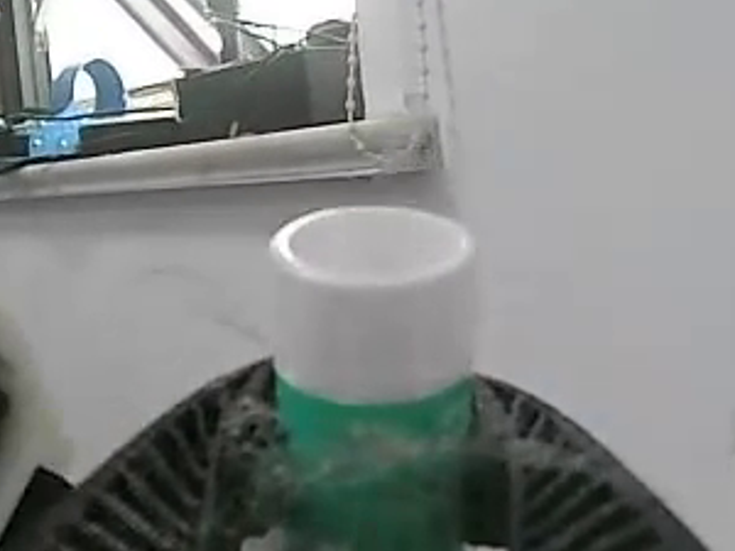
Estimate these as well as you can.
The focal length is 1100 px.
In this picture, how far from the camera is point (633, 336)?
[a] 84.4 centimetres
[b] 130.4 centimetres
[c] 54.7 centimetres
c
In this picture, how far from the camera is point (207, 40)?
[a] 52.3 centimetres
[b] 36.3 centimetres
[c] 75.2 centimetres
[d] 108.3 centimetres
d
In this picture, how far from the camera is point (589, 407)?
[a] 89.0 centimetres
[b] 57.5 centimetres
b
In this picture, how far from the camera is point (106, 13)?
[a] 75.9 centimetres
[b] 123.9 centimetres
b
